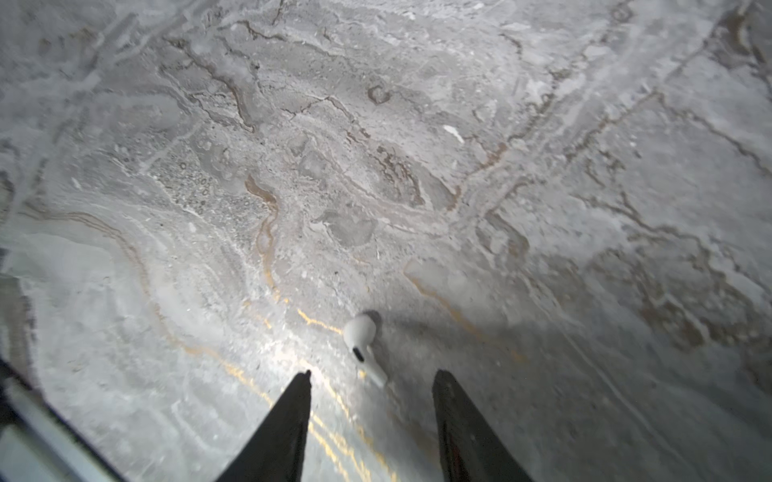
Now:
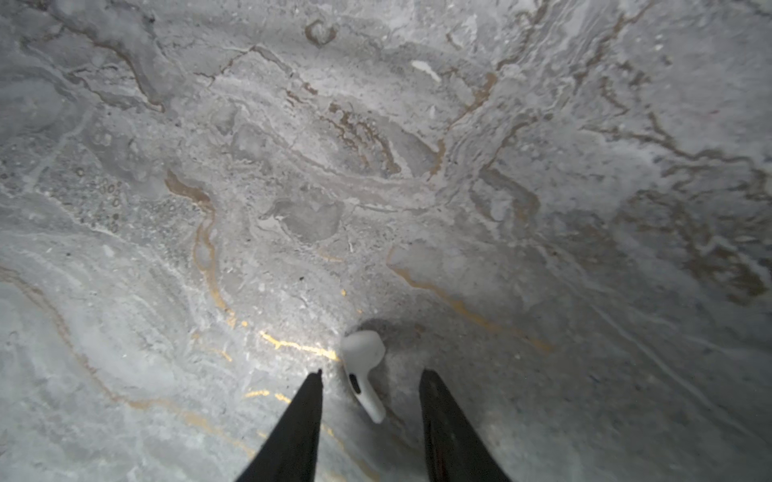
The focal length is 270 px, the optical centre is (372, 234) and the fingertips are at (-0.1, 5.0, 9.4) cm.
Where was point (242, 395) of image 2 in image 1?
[274, 356]
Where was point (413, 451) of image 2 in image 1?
[405, 427]
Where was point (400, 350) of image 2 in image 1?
[404, 341]
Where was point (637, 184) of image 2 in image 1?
[607, 243]
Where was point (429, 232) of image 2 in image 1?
[440, 253]
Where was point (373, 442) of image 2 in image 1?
[372, 414]
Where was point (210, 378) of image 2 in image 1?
[251, 339]
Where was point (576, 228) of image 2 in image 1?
[556, 269]
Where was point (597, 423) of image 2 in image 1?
[557, 430]
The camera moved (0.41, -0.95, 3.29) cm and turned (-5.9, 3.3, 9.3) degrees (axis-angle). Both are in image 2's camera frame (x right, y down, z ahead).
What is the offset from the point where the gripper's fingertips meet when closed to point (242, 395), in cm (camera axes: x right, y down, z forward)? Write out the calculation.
Match in image 1: (274, 356)
Lens distortion: small
With the camera's turn undone = (274, 356) rotated by (5.9, -3.3, -9.3) degrees = (279, 341)
Disparity in y = 341 - 395 = -54 px
Pixels from centre = 341 - 234 = 107 px
Depth = (focal length * move down - pixels from centre * move ahead) / disparity = (270 * (-0.95) - 107 * 3.29) / (-54) = (-256.5 - 352.03) / (-54) = -608.53 / (-54) = 11.3 cm
Right of the camera: about -5.4 cm
Down from the camera: about 6.3 cm
From the fingertips = (right, down, depth) - fingertips = (-5.4, 6.3, 11.3) - (-0.1, 5.0, 9.4) = (-5.3, 1.3, 1.9) cm
Would the fingertips close on that exact spot? no
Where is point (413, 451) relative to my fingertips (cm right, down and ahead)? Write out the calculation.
Match in image 1: (405, 427)
Lens distortion: small
With the camera's turn undone = (405, 427) rotated by (5.9, -3.3, -9.3) degrees = (414, 381)
Disparity in y = 381 - 451 = -70 px
Pixels from centre = 381 - 234 = 147 px
Depth = (focal length * move down - pixels from centre * move ahead) / disparity = (270 * (-0.95) - 147 * 3.29) / (-70) = (-256.5 - 483.63) / (-70) = -740.13 / (-70) = 10.6 cm
Right of the camera: about 1.6 cm
Down from the camera: about 8.0 cm
From the fingertips = (right, down, depth) - fingertips = (1.6, 8.0, 10.6) - (-0.1, 5.0, 9.4) = (1.7, 3.0, 1.2) cm
Would the fingertips close on that exact spot? no
